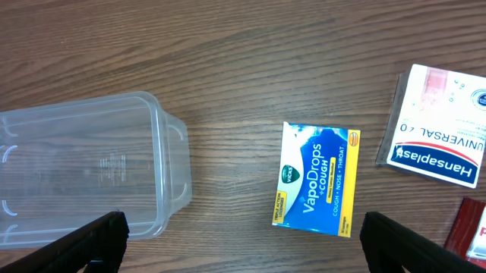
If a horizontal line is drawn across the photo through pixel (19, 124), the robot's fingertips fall below it.
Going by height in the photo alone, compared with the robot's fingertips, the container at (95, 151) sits higher.
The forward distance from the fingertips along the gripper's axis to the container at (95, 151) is 226 millimeters.
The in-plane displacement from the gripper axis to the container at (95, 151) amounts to 203 millimeters to the left and 90 millimeters down.
